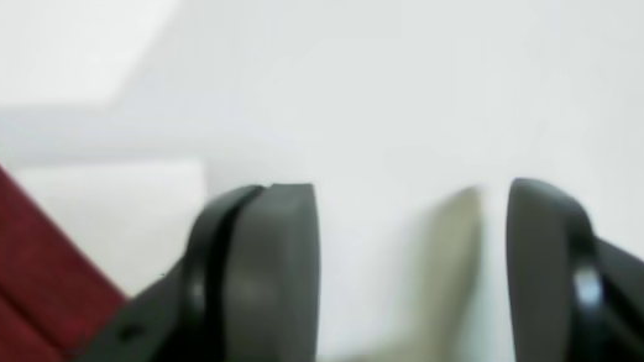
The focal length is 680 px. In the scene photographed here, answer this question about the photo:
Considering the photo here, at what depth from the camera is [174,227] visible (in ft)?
0.438

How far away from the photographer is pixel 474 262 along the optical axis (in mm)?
137

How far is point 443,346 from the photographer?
14.6 centimetres

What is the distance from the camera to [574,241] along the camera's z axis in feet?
0.262

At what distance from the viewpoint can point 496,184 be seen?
0.130m

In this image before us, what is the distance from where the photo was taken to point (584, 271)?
7.8 cm
